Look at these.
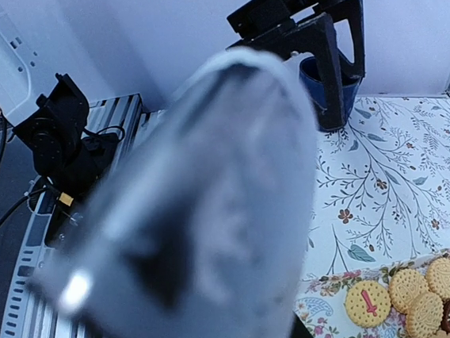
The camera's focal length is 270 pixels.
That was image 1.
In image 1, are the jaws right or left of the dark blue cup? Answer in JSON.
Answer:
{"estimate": "left"}
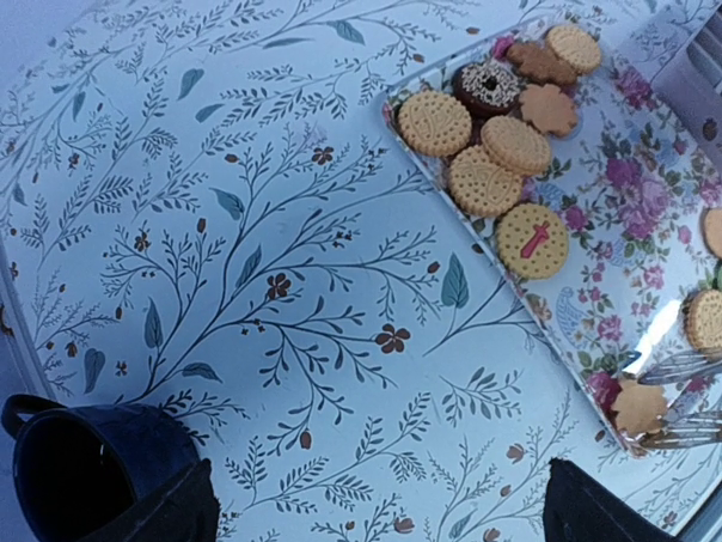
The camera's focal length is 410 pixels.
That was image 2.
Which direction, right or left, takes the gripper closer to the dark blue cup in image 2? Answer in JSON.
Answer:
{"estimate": "left"}
